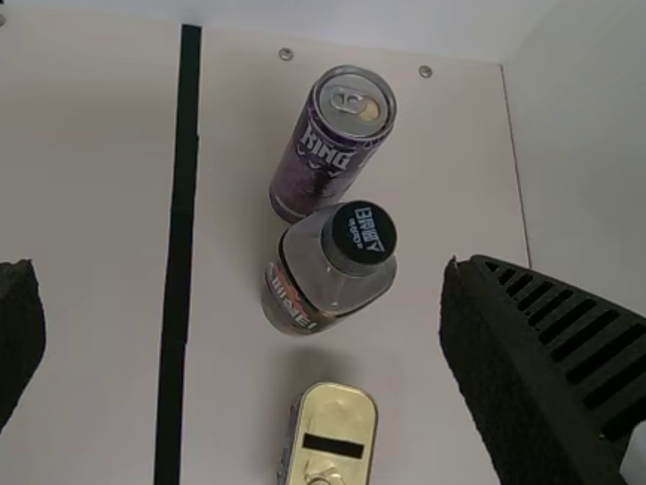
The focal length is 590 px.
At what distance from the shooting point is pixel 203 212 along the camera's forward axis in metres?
0.478

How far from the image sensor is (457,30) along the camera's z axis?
0.558 m

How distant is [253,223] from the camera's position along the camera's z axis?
0.486 metres

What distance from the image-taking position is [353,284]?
0.341m

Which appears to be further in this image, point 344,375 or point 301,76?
point 301,76

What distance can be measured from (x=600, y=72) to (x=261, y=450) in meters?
0.395

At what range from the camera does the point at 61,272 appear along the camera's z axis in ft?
1.419

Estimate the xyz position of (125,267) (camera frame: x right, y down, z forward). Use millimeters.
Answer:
(-154, 19, 447)

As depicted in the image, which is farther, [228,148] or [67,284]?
[228,148]

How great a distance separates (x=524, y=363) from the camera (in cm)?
8.4

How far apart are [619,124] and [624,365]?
0.430 metres

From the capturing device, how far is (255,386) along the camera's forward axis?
17.50 inches

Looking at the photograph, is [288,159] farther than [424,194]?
No

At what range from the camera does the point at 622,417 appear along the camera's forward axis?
0.074 meters

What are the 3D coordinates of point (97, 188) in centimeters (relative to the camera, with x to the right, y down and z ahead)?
(-18.2, -4.4, 46.1)

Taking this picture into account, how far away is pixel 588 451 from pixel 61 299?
423 millimetres

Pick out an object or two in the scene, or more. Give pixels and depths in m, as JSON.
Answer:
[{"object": "can", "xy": [334, 143], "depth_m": 0.367}]

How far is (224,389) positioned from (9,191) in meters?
0.228
